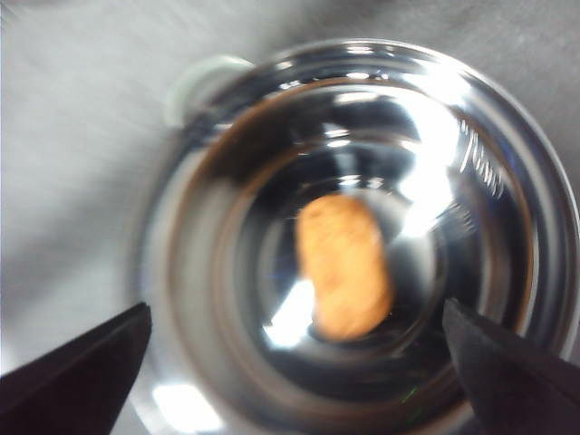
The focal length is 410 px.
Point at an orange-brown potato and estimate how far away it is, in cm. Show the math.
Position in the image: (339, 245)
Edges: (328, 195), (359, 336)
Size in pixels = √((359 − 328)² + (336 − 195)²) = 144 px
Physical size ≈ 9.2 cm
Depth = focal length × physical size ÷ size in pixels = 410 × 9.2 ÷ 144 = 26.2 cm
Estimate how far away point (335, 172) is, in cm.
28.6
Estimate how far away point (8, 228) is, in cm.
45.2
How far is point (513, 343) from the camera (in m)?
0.094
